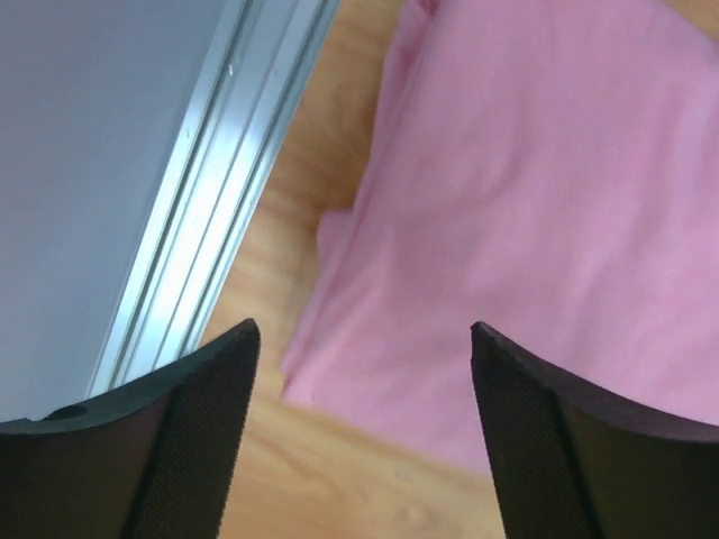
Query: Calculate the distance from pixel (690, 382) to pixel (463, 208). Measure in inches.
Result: ~5.9 inches
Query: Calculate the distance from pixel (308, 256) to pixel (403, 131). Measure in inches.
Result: ~2.8 inches
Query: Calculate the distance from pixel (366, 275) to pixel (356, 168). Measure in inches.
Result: ~1.9 inches
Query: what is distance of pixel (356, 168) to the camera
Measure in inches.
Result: The camera is 7.5 inches from pixel (356, 168).
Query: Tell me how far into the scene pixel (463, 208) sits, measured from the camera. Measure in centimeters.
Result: I'd estimate 19.6 centimeters.
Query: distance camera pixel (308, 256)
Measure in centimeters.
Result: It's roughly 20.5 centimeters from the lens.
